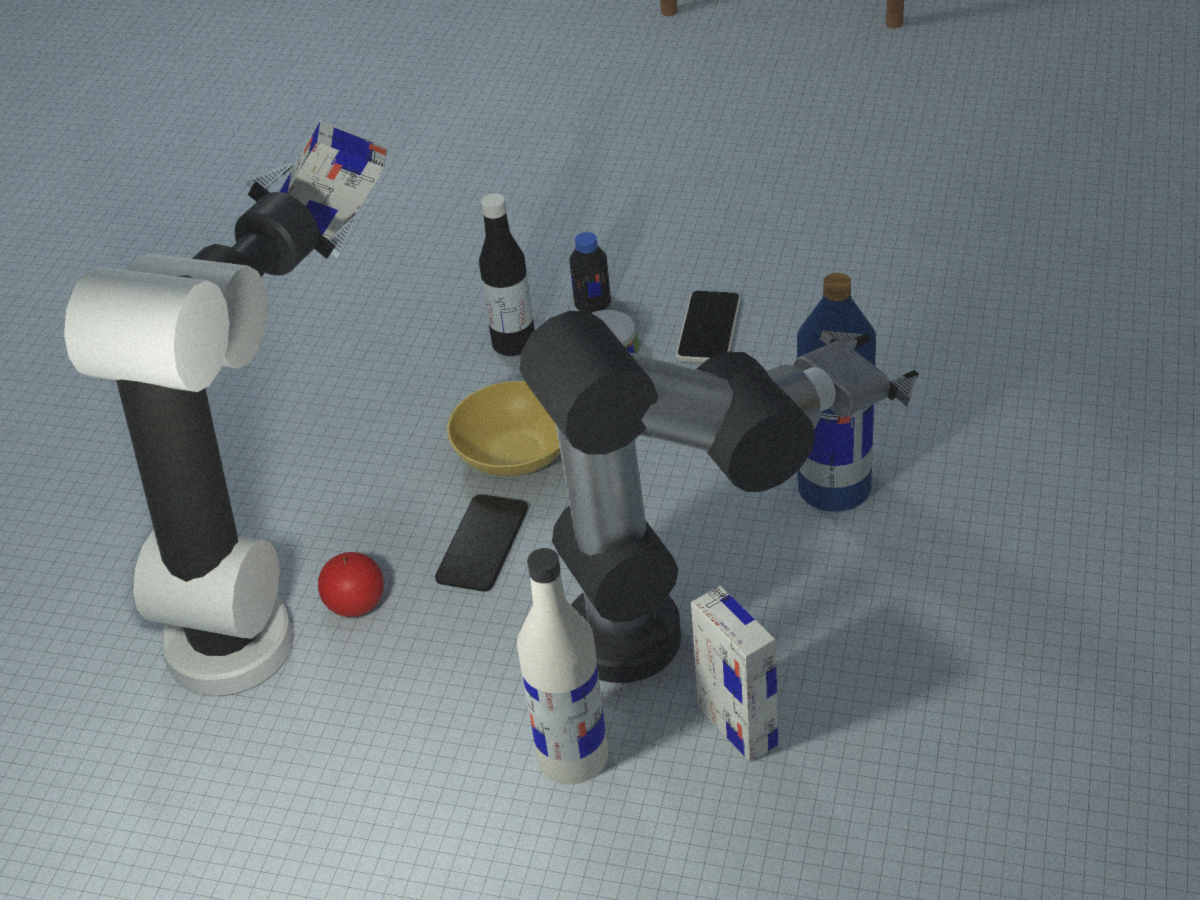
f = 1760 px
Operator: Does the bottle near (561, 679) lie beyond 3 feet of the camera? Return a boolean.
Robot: True
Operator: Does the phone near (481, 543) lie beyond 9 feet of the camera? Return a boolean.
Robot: False
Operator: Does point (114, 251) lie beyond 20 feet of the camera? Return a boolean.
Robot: False
